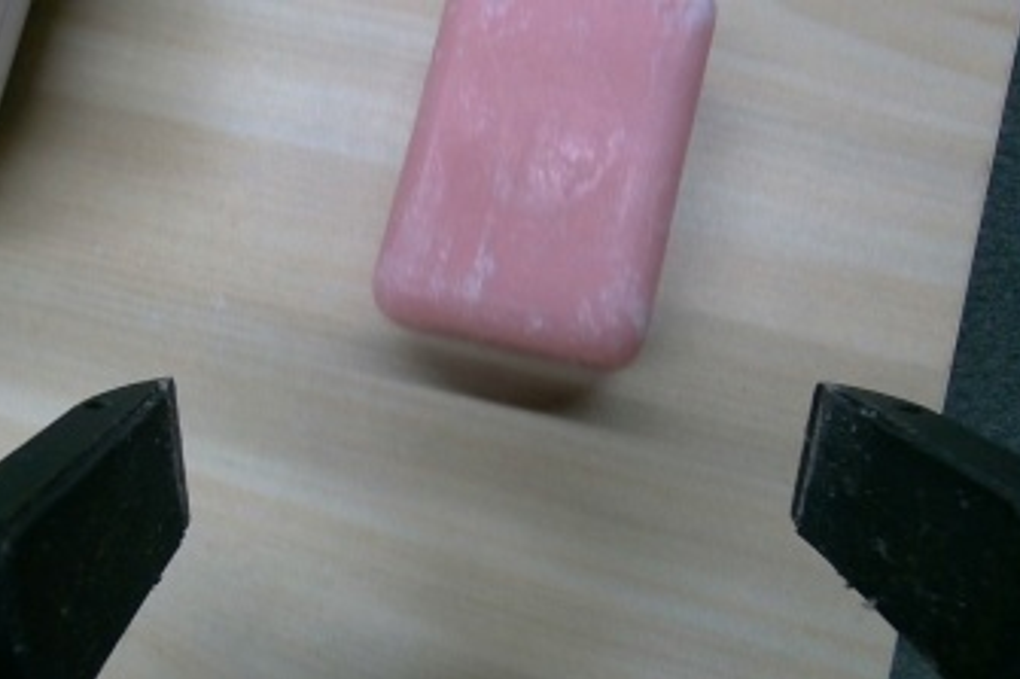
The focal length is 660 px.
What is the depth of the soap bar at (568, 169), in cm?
12.4
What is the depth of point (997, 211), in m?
0.76
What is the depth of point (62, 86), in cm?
17.0
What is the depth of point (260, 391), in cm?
15.5
